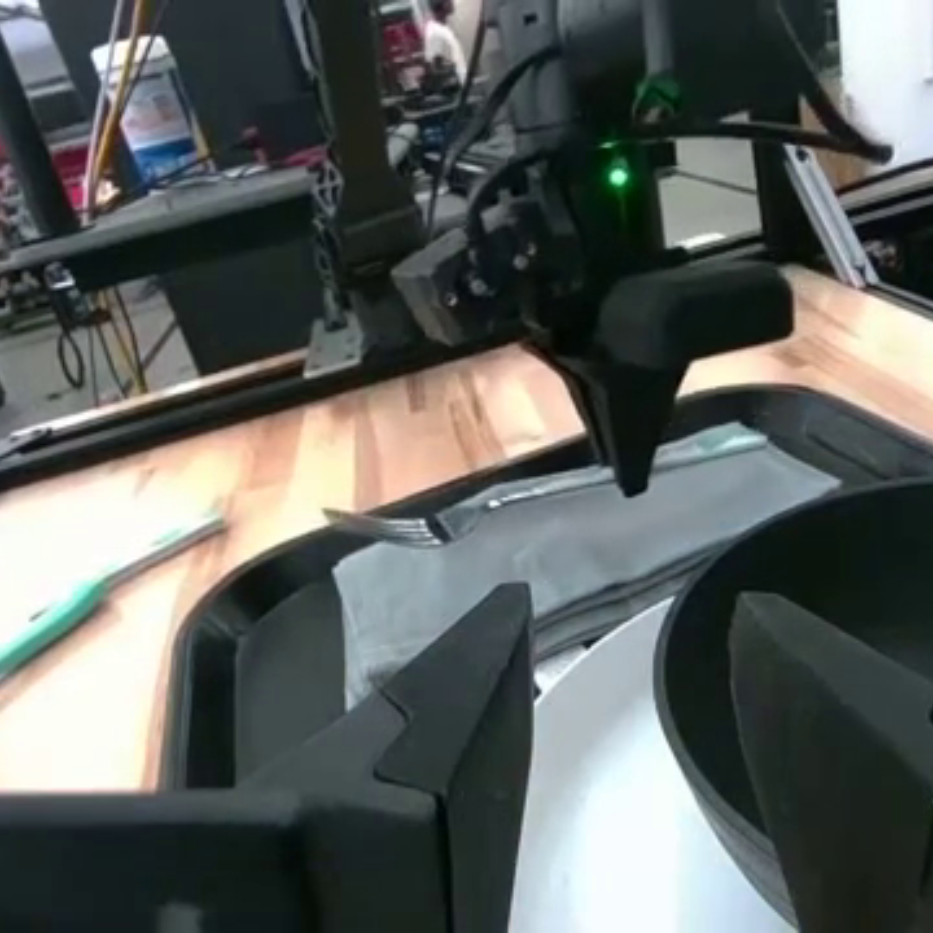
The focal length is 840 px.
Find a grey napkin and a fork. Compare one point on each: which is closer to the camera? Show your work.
Grey napkin: pixel (592, 545), depth ≈ 38.9 cm
Fork: pixel (436, 529), depth ≈ 43.3 cm
Comparison: 38.9 < 43.3
Closer to the camera: grey napkin
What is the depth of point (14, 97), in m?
0.921
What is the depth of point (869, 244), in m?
0.741
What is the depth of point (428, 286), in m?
0.310
